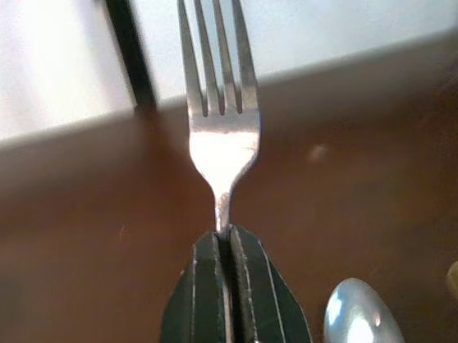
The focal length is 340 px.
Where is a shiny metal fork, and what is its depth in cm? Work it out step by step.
Location: (223, 119)
Edges: (189, 120), (258, 115)
Size in pixels = sqrt((258 - 189)^2 + (120 - 115)^2) = 69 px
Actual size: about 2.6 cm
Distance = focal length * actual size / size in pixels = 340 * 2.6 / 69 = 12.8 cm
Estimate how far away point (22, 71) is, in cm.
72.7
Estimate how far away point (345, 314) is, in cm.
19.8
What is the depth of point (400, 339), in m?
0.191
